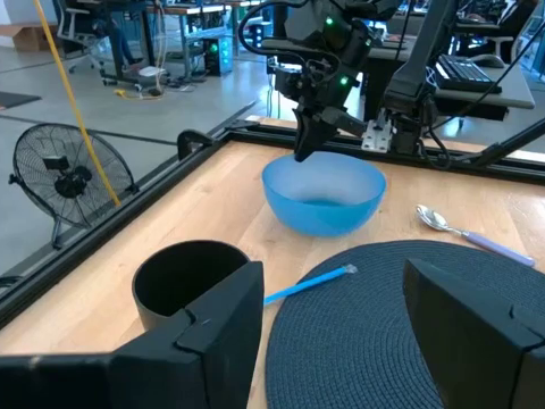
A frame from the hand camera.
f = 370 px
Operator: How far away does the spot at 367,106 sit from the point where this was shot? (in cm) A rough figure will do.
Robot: 101 cm
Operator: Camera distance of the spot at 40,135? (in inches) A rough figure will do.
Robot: 66 in
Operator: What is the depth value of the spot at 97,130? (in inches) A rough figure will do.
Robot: 129 in
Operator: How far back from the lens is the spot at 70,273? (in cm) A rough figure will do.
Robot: 44 cm
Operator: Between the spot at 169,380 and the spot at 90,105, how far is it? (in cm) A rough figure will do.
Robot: 443 cm
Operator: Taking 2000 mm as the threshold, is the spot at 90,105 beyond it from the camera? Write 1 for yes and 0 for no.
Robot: 1
